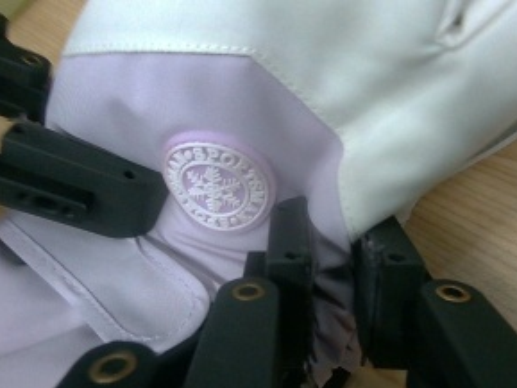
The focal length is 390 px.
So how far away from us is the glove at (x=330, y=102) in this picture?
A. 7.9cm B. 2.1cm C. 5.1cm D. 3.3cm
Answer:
A. 7.9cm
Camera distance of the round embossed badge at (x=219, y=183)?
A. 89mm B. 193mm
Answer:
A. 89mm
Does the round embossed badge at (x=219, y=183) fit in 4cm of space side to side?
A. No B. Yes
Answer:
B. Yes
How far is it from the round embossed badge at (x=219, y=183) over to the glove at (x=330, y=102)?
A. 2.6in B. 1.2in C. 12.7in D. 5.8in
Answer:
B. 1.2in
